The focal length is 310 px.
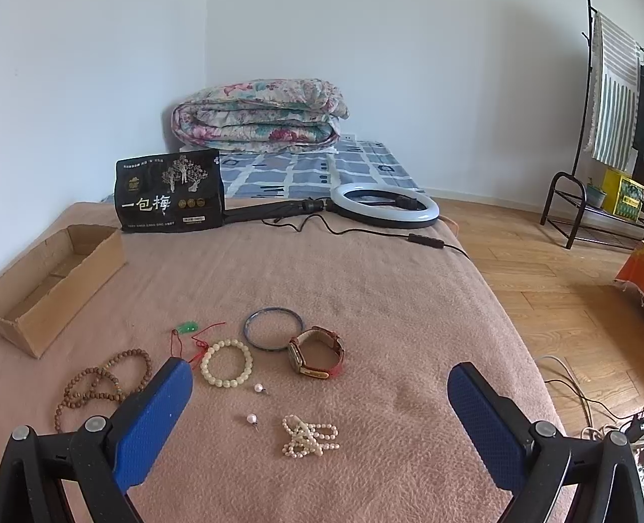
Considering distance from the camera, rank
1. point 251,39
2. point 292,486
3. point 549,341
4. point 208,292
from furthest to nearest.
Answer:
1. point 251,39
2. point 549,341
3. point 208,292
4. point 292,486

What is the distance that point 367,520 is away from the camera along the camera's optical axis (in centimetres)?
17.2

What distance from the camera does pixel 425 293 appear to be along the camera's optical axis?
42.0cm

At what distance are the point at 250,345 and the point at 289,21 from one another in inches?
67.49

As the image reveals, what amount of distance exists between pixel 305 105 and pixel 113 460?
124.9 cm

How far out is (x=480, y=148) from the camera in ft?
5.363

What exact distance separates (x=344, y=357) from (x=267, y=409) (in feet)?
0.334

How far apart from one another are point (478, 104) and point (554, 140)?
65.2cm

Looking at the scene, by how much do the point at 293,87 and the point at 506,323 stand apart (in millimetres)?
1125

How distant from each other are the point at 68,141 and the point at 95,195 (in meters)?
0.216

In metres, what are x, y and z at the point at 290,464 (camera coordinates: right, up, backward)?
(-0.025, -0.166, -0.214)

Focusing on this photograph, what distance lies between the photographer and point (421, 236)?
0.561 meters

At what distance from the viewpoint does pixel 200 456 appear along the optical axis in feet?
0.687

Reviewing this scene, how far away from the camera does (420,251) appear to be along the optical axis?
1.738 ft

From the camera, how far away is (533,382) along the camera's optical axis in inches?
11.17

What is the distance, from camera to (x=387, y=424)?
0.810 feet

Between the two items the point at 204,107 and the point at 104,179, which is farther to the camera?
the point at 204,107

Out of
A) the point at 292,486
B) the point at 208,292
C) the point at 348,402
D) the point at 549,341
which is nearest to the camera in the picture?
the point at 292,486

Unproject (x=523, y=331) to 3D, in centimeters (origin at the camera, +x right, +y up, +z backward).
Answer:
(64.7, -22.0, -82.1)

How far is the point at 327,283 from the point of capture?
1.425 ft

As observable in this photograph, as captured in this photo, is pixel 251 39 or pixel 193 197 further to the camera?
pixel 251 39

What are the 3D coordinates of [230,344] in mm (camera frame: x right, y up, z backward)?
(-101, -92, -324)

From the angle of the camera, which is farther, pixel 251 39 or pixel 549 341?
pixel 251 39
